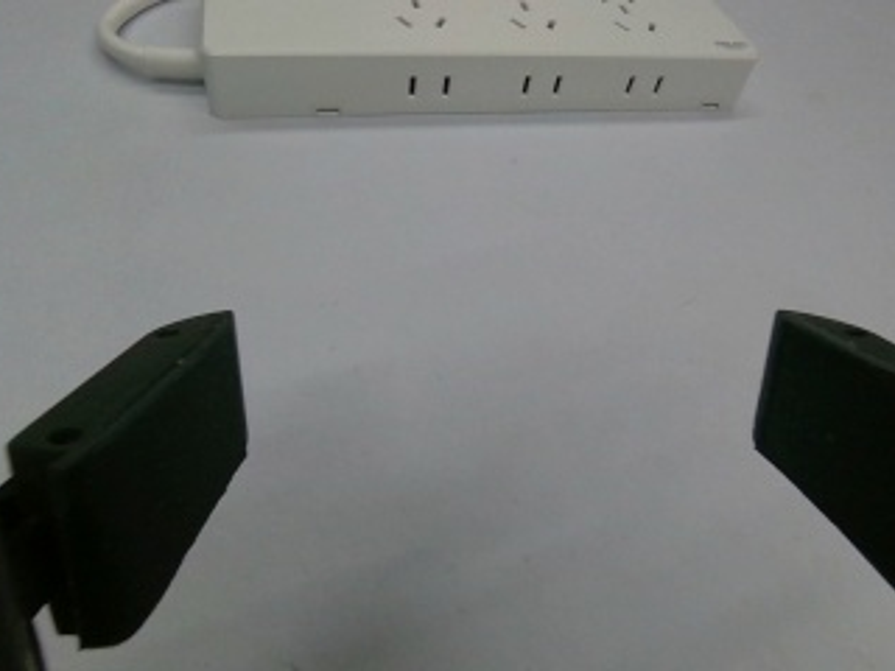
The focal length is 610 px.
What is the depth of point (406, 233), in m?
0.193
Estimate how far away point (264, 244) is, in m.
0.183
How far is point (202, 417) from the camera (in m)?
0.082
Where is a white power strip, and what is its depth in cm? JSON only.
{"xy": [303, 57], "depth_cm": 20.5}
